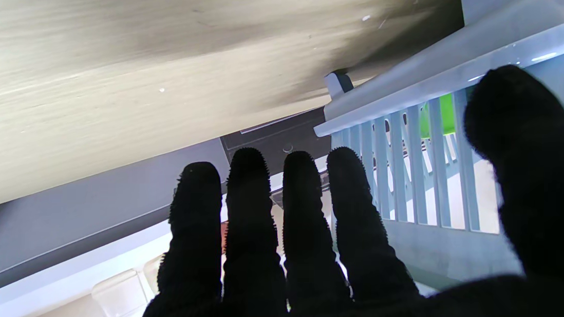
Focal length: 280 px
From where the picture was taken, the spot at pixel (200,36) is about 14.8 cm away.
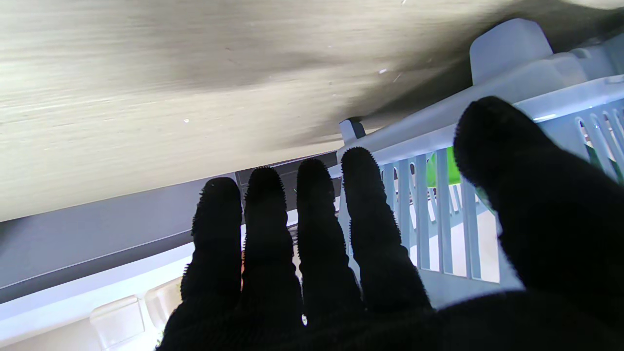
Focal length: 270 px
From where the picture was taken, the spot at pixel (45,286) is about 43.9 cm away.
